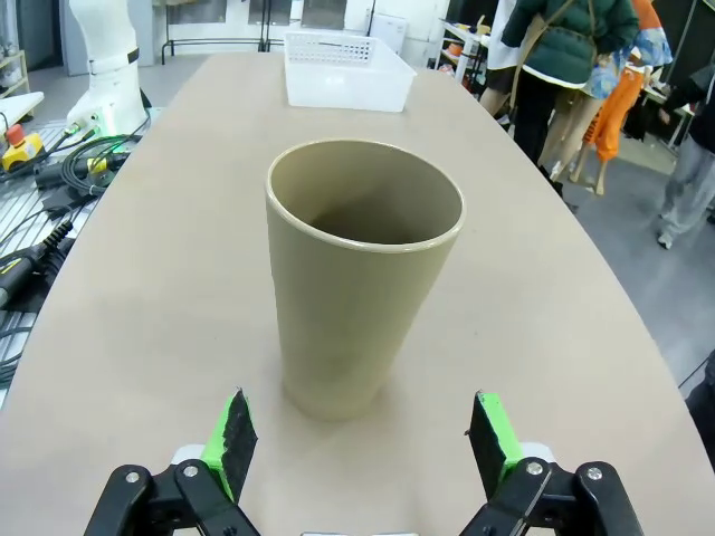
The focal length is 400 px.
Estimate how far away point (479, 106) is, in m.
0.755
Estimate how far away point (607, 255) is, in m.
1.996
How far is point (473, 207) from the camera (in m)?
0.466
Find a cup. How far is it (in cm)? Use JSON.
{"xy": [363, 279], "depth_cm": 15.0}
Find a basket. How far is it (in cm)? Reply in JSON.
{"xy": [342, 74], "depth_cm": 57.1}
